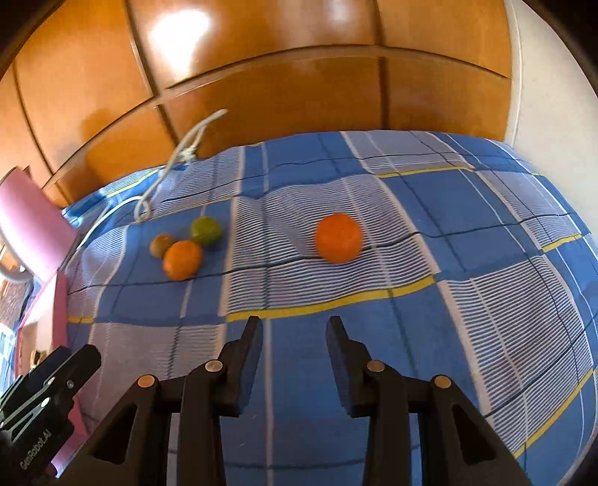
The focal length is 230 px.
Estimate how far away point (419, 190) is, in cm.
22.5
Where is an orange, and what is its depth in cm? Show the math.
Position in the image: (339, 238)
Endpoints: (338, 213), (338, 263)
Span in the image = 263 - 213 = 50 px
Actual span: about 3.9 cm
Depth = focal length * actual span / span in the image = 230 * 3.9 / 50 = 17.9 cm
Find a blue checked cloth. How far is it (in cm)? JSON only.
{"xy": [472, 280], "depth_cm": 14.6}
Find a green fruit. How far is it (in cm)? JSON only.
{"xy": [206, 230], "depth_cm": 21.0}
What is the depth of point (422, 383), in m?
0.068
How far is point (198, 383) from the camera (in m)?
0.066
